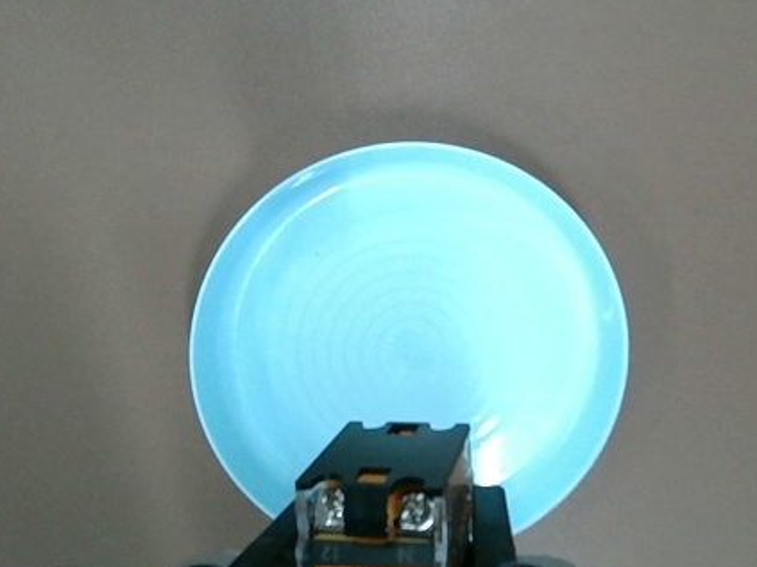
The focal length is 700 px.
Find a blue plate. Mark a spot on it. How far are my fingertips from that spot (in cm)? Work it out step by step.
Where the fingertips would meet: pixel (397, 548), depth ≈ 16.4 cm
Blue plate: pixel (412, 279), depth ≈ 30.1 cm
Forward = object depth - fingertip depth = 30.1 - 16.4 = 13.7 cm
Right of the fingertips ≈ -0.2 cm
Down from the fingertips ≈ -6.5 cm
Distance = √(forward² + right² + down²) = √(13.7² + (-0.2)² + (-6.5)²) = 15.2 cm
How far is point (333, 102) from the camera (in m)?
0.29
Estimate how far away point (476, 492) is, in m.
0.15
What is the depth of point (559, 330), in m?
0.31
